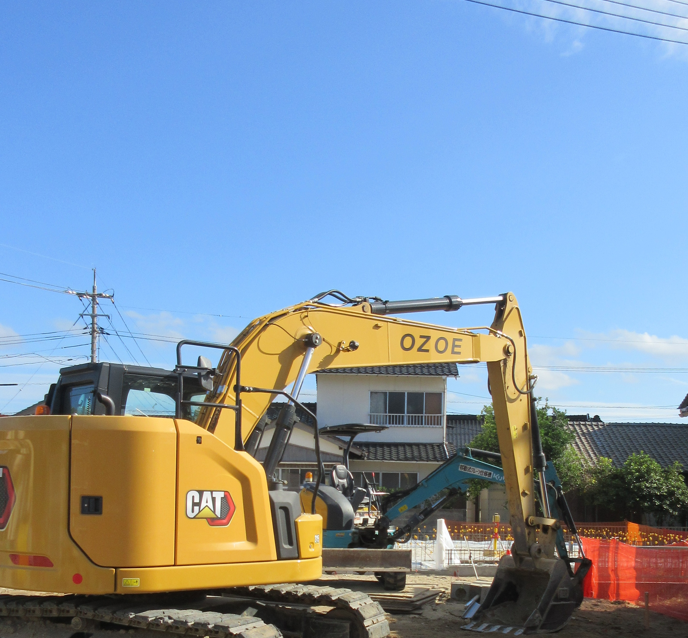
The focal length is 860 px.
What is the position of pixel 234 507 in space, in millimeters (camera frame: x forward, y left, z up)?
(7417, 931, -1614)

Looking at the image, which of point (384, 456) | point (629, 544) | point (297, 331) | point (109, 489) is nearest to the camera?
point (109, 489)

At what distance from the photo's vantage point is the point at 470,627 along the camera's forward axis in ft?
35.4

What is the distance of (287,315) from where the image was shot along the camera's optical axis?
8730mm

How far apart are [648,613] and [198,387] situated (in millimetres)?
7345

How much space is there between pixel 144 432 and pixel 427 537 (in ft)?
59.8

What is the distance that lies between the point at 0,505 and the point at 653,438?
37.0 m

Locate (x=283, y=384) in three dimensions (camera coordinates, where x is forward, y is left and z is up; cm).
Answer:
(865, 60, -66)

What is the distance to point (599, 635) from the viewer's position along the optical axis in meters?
10.5

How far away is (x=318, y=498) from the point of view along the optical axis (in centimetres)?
1298

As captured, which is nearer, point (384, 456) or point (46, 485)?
point (46, 485)

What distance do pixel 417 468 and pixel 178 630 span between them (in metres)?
28.9

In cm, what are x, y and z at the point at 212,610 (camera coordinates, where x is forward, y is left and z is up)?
(829, 125, -279)

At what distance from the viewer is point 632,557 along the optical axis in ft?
44.4

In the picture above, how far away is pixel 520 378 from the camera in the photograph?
1137 cm

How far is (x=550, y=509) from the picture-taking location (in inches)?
454

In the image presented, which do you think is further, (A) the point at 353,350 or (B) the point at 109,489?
(A) the point at 353,350

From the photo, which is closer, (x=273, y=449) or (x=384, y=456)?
(x=273, y=449)

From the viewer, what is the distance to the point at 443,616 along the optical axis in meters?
12.0

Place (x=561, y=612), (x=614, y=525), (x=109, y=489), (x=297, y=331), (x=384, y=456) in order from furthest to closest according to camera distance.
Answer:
(x=384, y=456) → (x=614, y=525) → (x=561, y=612) → (x=297, y=331) → (x=109, y=489)

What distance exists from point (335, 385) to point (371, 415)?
2014mm

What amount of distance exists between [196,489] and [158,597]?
133 centimetres

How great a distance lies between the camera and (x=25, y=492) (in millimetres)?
7316
